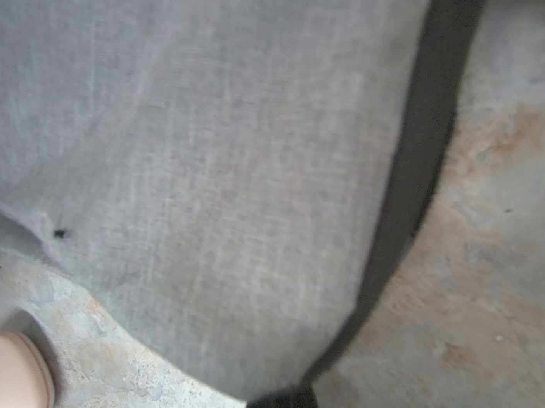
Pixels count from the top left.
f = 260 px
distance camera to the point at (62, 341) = 143 mm
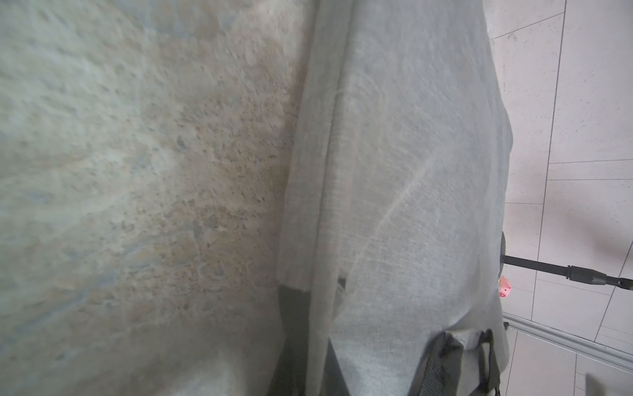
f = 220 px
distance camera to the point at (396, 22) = 90 mm
